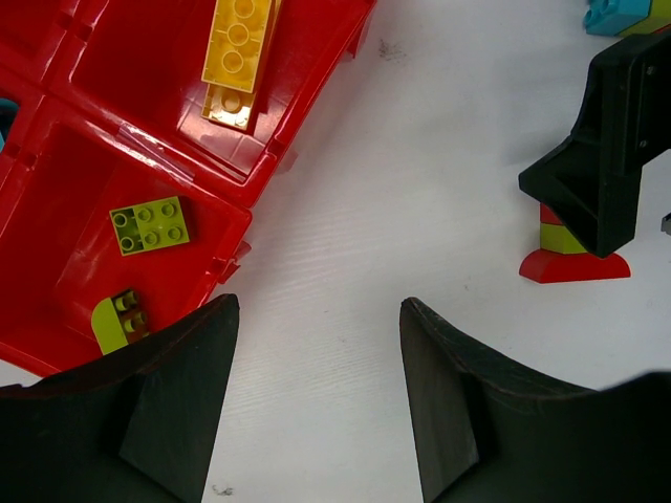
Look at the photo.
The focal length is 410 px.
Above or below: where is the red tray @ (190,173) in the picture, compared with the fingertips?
Above.
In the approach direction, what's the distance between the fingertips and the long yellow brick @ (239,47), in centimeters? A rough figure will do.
17 cm.
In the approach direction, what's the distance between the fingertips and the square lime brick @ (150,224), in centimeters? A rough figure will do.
11 cm.
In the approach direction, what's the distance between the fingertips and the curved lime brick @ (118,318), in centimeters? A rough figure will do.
6 cm.
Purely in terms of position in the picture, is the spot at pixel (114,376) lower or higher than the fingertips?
Lower.
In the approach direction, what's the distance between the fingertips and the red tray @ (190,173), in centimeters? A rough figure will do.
9 cm.
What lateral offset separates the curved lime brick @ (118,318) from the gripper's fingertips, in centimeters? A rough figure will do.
Left by 14 cm.
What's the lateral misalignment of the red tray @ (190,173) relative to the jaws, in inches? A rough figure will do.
Left by 3 in.
